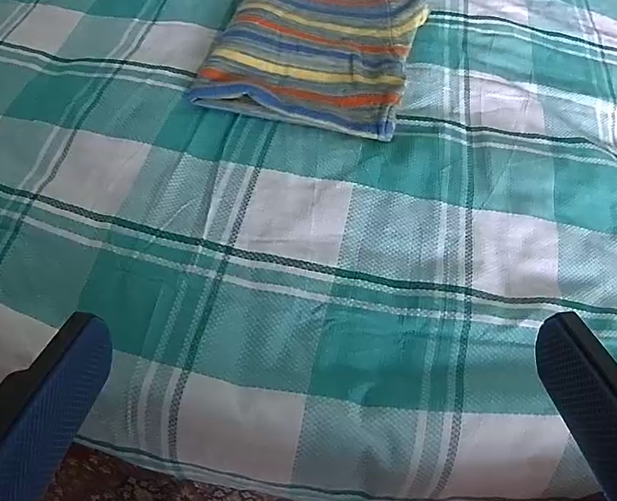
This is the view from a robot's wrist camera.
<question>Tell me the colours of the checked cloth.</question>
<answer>The checked cloth is green and white.</answer>
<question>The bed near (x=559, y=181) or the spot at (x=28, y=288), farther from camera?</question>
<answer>I think the bed near (x=559, y=181).</answer>
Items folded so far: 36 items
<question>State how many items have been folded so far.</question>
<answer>So far, 36 items have been folded.</answer>
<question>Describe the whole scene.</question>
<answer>A striped piece of fabric lies on a large checked cloth spread over a broad surface. Two dark gripper fingers reach in from the left and right edges, and a patterned floor covering shows at the bottom left.</answer>
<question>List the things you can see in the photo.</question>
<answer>I can see a striped piece of fabric, a checked cloth, two dark gripper fingers and a bit of patterned floor covering.</answer>
